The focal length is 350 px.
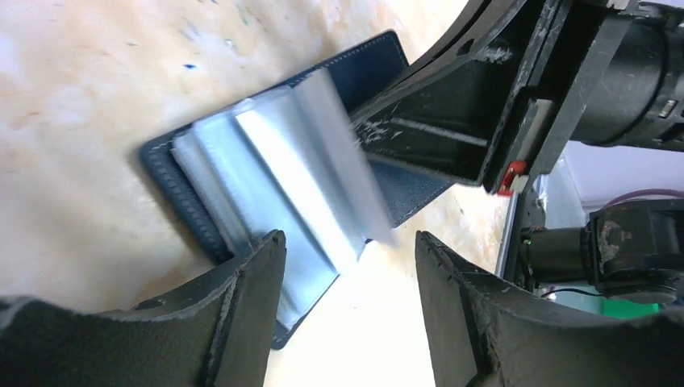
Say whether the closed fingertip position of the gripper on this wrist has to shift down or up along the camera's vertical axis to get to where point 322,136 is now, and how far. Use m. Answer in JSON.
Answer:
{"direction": "up", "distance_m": 0.047}

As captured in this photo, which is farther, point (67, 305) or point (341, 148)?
point (341, 148)

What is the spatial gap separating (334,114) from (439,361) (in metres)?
0.111

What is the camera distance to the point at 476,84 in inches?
6.29

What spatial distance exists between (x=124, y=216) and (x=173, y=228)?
0.058 feet

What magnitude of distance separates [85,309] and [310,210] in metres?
0.091

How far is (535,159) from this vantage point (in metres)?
0.155

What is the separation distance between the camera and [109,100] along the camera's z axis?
12.7 cm

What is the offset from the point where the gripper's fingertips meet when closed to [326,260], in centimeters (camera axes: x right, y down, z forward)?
(-1.1, 1.4, 2.6)

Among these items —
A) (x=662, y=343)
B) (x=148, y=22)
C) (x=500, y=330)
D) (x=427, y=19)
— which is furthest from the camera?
(x=427, y=19)

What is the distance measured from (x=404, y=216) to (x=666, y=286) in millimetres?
258

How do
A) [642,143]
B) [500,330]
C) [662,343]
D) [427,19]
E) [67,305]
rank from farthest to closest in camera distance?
1. [427,19]
2. [642,143]
3. [67,305]
4. [500,330]
5. [662,343]

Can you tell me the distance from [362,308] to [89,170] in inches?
6.00

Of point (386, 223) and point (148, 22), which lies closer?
point (148, 22)

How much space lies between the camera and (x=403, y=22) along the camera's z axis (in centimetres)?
28.9

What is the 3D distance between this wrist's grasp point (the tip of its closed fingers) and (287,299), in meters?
0.041

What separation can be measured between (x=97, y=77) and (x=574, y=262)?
402 mm

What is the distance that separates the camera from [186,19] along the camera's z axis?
0.153 metres

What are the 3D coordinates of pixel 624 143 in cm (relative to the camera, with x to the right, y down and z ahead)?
(13.4, -2.4, 16.6)

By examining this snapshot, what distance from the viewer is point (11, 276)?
0.102 metres

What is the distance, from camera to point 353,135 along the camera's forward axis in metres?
0.178

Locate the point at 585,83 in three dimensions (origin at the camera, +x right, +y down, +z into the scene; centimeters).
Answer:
(9.2, -4.2, 13.3)

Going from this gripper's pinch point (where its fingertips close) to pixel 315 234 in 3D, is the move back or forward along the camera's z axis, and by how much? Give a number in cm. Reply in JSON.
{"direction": "forward", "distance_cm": 2.0}

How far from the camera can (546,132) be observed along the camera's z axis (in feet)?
0.484

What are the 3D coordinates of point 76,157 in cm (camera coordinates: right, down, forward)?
(-9.3, -1.2, 11.7)

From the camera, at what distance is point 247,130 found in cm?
14.7

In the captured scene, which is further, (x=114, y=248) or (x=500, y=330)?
(x=114, y=248)
